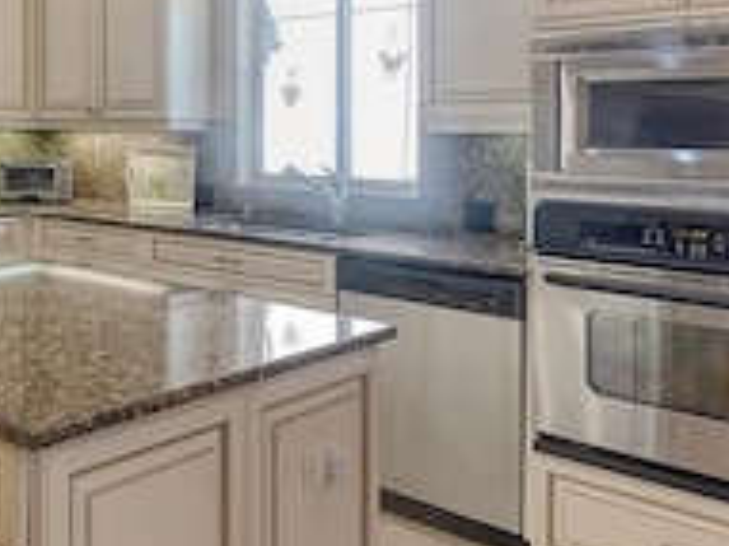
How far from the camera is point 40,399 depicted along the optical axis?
1.38 meters

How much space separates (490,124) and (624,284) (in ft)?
2.55

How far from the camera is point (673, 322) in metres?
2.87

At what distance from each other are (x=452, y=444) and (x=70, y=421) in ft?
6.96

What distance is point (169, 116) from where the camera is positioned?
14.0 ft

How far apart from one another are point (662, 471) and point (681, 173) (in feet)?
2.65

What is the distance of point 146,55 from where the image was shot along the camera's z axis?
168 inches

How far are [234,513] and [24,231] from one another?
3.08 m

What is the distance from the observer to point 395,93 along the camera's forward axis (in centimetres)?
407

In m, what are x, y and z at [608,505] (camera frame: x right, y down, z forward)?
(0.60, 0.62, 3.03)

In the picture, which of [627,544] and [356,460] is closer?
[356,460]

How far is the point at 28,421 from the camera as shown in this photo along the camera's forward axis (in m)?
1.28

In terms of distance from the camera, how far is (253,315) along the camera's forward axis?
2050 millimetres

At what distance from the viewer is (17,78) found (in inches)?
181

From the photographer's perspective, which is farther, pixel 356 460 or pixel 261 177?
pixel 261 177

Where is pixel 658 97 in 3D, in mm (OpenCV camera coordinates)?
(741, -503, 2835)

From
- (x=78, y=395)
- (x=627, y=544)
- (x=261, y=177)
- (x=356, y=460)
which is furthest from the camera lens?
(x=261, y=177)

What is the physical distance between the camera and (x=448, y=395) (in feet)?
10.7

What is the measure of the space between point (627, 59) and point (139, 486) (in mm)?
1955

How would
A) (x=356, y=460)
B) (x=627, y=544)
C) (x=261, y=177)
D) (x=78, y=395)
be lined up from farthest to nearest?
1. (x=261, y=177)
2. (x=627, y=544)
3. (x=356, y=460)
4. (x=78, y=395)

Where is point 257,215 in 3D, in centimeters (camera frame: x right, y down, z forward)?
(-53, -27, 438)

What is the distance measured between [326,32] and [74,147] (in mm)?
1732
